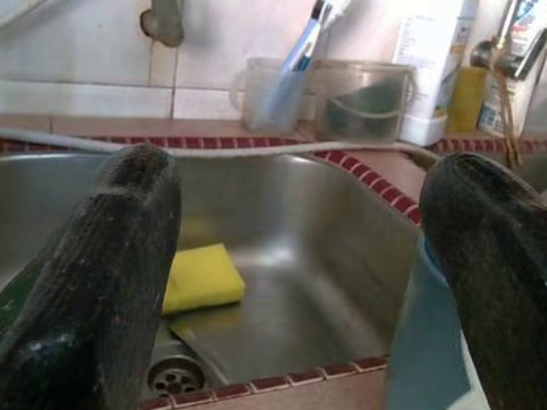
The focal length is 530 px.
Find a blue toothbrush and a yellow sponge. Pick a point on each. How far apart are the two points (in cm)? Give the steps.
Blue toothbrush: pixel (303, 41), depth ≈ 58.0 cm
Yellow sponge: pixel (202, 276), depth ≈ 55.6 cm
Gap in the image plane ≈ 27.4 cm
Depth gap = 58.0 - 55.6 = 2.4 cm
Straight-line distance = √(gap in the image plane² + depth gap²) = √(27.4² + 2.4²) = 27.5 cm
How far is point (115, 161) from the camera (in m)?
0.09
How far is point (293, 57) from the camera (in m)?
0.59
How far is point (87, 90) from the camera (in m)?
0.58
